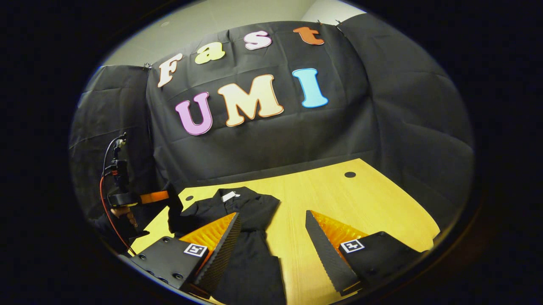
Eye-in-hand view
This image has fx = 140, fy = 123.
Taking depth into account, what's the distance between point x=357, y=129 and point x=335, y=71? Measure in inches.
about 18.6in
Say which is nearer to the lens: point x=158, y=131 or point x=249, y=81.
point x=249, y=81
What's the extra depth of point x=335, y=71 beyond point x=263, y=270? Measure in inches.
about 15.7in
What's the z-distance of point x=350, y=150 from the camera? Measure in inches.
about 32.7in
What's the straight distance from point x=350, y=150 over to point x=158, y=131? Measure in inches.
about 57.5in
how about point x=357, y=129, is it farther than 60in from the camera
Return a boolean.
false
